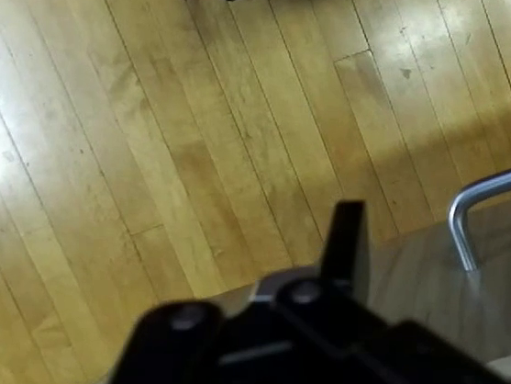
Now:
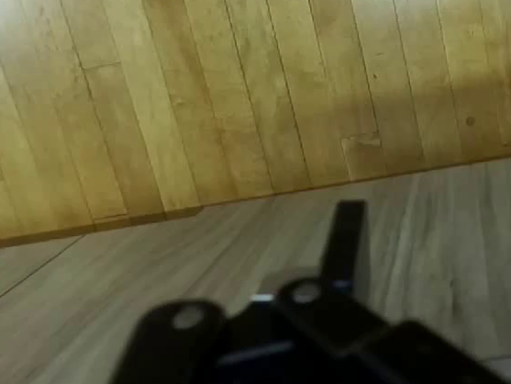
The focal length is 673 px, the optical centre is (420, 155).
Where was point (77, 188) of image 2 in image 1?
hidden
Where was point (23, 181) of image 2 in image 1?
[88, 344]
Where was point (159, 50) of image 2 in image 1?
[195, 208]
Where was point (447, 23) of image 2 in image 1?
[453, 143]
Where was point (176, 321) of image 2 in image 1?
on the gripper
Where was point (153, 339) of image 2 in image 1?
on the gripper
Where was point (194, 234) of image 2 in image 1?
hidden
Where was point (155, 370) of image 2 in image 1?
on the gripper
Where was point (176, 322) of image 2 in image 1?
on the gripper
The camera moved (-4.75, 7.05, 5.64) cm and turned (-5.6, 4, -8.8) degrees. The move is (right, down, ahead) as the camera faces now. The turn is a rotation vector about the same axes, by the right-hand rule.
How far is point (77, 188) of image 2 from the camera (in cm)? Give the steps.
In image 1: hidden, so can't triangulate
Depth: about 100.2 cm
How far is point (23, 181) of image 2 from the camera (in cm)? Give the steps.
In image 1: (88, 344)
Lens distortion: small
Without the rotation = (88, 344) rotated by (5.6, -4, 8.8) degrees = (14, 224)
Shift in y = 224 - 181 = 43 px
Pixels from centre = 224 - 155 = 69 px
Depth = (focal length * move down - pixels from centre * move ahead) / shift = (673 * 7.05 - 69 * 5.64) / 43 = (4744.65 - 389.16) / 43 = 4355.49 / 43 = 101.3 cm
